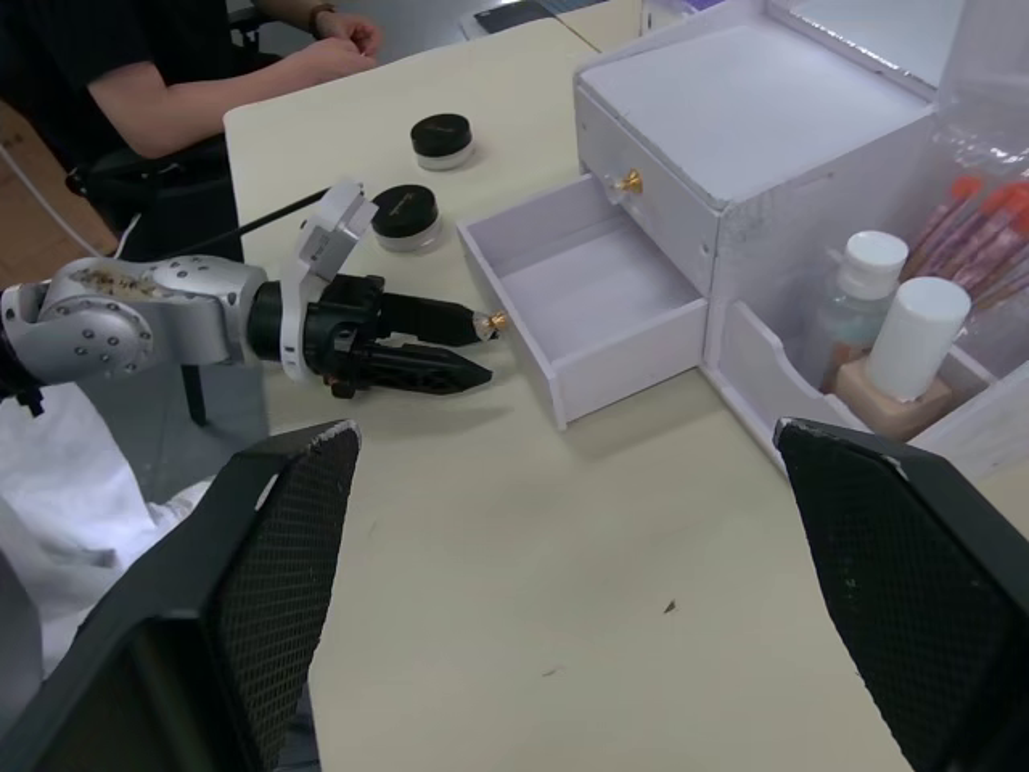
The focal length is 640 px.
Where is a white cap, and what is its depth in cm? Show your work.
Location: (930, 306)
Edge pixels: (886, 394), (943, 281)
Size in the image = sqrt((943 - 886)**2 + (394 - 281)**2) = 127 px
Actual size ~ 4.8 cm
Distance from the camera = focal length * actual size / size in the image = 640 * 4.8 / 127 = 24.2 cm
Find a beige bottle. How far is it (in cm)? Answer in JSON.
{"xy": [891, 386], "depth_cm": 24.6}
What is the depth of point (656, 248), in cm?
40.2
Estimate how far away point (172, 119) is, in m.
0.878
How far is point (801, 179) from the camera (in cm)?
27.0
